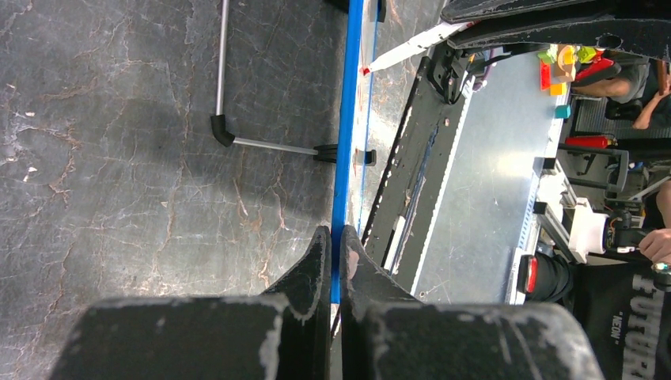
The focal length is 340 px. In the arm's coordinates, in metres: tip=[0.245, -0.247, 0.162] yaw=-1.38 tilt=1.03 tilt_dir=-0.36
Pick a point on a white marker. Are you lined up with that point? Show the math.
White marker: pixel (437, 35)
Spot straight below the gripper: (206, 206)
Gap right in the image: about 0.079 m
Gap up in the image: about 0.105 m
Image right, in the arm's axes = (cos(yaw), sin(yaw)) = (cos(-1.38), sin(-1.38)) = (0.190, -0.982)
Image up, in the arm's axes = (-sin(yaw), cos(yaw)) = (0.982, 0.190)
Move = gap right * image right + gap up * image up = 0.079 * (0.190, -0.982) + 0.105 * (0.982, 0.190) = (0.118, -0.058) m
Target = tip + move = (0.245, -0.247) + (0.118, -0.058) = (0.363, -0.305) m
Distance to move = sqrt(0.118^2 + (-0.058)^2) = 0.131 m
Lined up (within 0.02 m)? 0.131 >= 0.02, so no
